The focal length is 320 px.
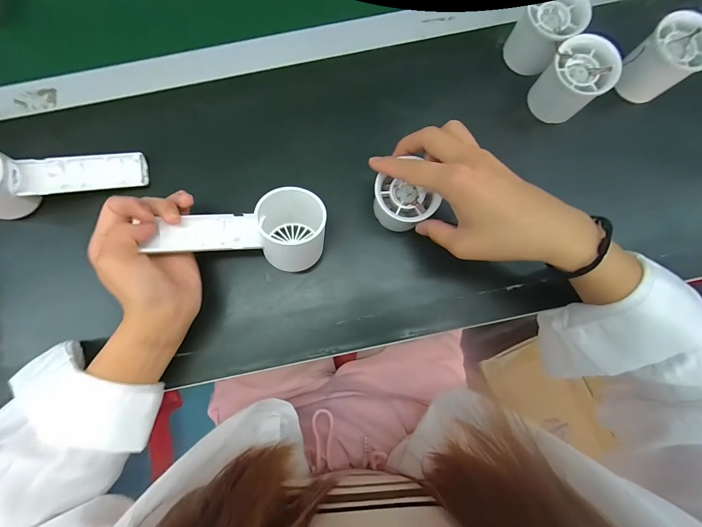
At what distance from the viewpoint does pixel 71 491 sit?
0.243 metres

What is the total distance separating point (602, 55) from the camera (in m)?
0.285

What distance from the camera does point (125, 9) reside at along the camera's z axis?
516mm

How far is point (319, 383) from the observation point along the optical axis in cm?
47.9

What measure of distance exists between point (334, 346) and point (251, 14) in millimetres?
684

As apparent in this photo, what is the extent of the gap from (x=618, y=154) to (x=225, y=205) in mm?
417

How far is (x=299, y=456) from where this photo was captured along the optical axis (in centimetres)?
34.8

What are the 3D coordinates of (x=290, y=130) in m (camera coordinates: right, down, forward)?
(-0.065, -0.142, 0.346)

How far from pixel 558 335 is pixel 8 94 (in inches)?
23.46

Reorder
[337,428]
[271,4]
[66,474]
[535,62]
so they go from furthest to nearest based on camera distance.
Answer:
[271,4] > [337,428] > [535,62] > [66,474]

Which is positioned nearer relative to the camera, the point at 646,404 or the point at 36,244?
the point at 646,404

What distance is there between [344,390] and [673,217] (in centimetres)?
42.4

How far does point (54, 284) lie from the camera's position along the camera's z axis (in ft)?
1.144

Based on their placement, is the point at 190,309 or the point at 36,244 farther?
the point at 36,244

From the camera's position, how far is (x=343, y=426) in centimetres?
37.2

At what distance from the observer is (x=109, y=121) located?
0.343 meters

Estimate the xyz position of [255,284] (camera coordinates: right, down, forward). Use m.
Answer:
(-0.095, 0.021, 0.321)

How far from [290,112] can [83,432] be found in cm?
33.3

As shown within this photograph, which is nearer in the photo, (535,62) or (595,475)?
(595,475)

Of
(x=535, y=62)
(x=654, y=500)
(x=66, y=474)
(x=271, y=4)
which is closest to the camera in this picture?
(x=654, y=500)

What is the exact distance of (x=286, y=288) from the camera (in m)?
0.319

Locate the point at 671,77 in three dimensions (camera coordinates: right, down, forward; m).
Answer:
(0.296, -0.172, 0.299)

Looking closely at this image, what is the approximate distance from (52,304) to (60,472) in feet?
0.621
